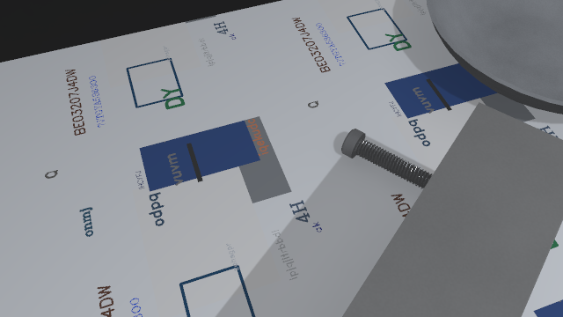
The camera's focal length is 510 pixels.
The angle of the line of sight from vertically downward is 36 degrees.
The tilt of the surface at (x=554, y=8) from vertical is 61 degrees.
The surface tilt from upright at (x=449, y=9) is 46 degrees.
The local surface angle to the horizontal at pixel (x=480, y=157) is 0 degrees.
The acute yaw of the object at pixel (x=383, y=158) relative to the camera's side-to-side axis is 35 degrees.
